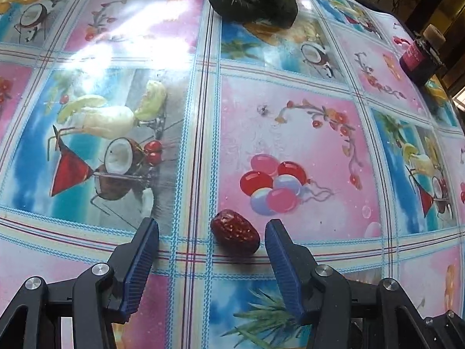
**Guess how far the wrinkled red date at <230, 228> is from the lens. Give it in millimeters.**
It's 117 millimeters away.

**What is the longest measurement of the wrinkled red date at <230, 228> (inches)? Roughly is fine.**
I'd put the wrinkled red date at <230, 228> at 1 inch.

